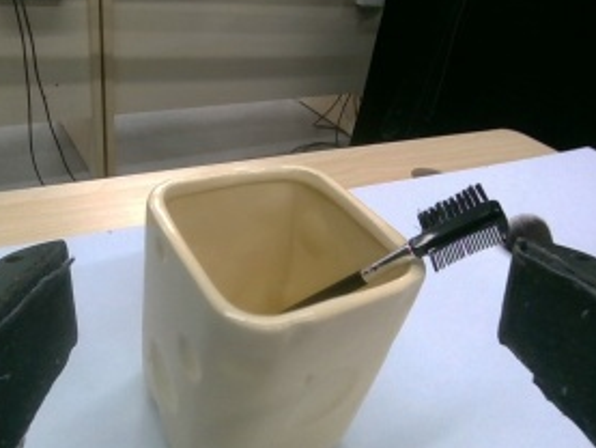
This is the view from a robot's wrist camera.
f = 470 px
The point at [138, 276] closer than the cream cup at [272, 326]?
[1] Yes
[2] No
2
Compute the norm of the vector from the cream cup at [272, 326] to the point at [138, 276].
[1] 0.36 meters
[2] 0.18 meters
2
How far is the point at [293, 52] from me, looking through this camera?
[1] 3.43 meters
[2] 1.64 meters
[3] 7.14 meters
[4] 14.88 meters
2
